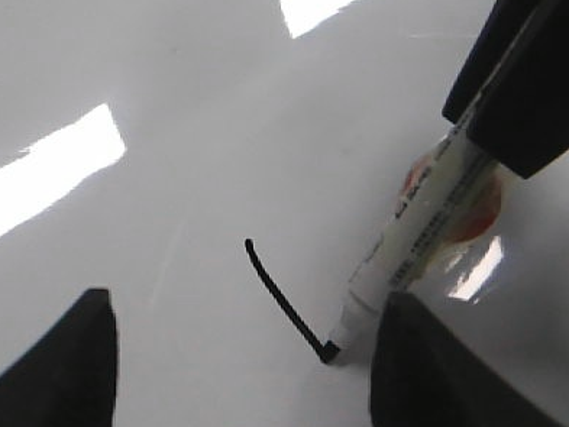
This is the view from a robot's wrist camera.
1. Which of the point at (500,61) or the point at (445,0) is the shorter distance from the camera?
The point at (500,61)
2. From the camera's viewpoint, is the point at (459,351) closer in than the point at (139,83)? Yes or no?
Yes
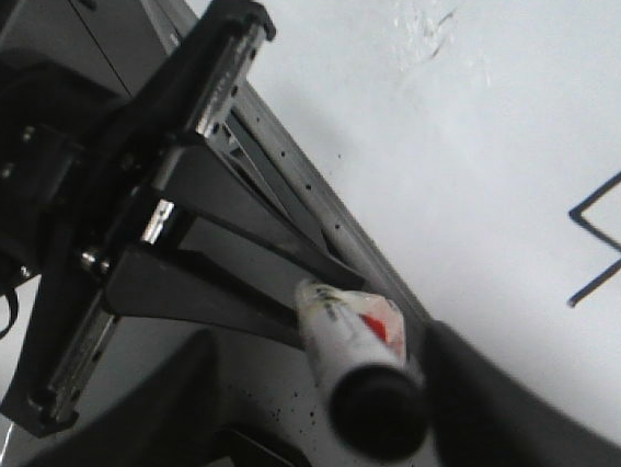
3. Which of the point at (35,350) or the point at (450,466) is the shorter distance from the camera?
The point at (450,466)
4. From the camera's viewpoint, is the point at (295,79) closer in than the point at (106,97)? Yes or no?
No
